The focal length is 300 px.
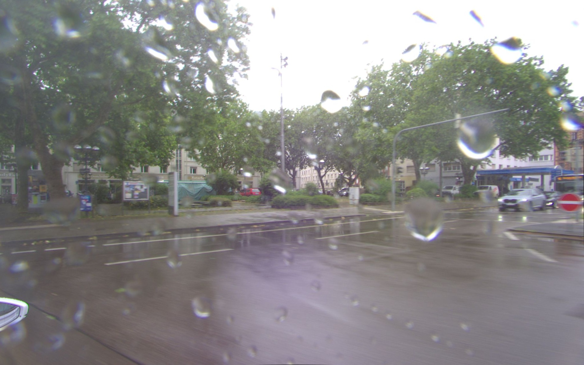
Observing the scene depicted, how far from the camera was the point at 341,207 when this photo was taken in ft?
80.0

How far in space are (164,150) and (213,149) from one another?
905cm

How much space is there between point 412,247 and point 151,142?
46.1 m

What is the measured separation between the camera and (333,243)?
9.12 metres

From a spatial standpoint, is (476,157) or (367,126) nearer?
(476,157)

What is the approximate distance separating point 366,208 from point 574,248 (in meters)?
16.5

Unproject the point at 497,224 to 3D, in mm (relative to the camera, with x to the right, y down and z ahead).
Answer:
(8828, 1526, 12882)

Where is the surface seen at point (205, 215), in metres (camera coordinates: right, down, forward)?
(-5.05, 1.52, 17.31)

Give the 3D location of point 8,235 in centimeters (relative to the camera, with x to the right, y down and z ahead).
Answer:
(-1011, 161, 1062)

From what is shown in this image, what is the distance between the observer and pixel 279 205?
22661 millimetres

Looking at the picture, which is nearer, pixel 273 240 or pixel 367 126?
pixel 273 240

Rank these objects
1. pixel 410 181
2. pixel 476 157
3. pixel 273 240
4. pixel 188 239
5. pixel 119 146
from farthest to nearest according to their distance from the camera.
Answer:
pixel 410 181 → pixel 476 157 → pixel 273 240 → pixel 119 146 → pixel 188 239

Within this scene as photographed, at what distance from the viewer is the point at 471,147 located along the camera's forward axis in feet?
109

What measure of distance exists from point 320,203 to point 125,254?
13.3m

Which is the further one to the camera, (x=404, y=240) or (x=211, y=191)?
(x=211, y=191)

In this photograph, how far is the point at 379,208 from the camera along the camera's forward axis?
953 inches

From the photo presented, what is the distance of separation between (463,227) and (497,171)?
54659mm

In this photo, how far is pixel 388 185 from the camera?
27.5 meters

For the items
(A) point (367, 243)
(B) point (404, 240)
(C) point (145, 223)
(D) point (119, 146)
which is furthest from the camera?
(D) point (119, 146)

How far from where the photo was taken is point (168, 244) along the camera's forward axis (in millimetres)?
9133

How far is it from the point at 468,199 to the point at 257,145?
31.6 m

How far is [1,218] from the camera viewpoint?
17427mm

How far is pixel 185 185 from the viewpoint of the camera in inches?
1477
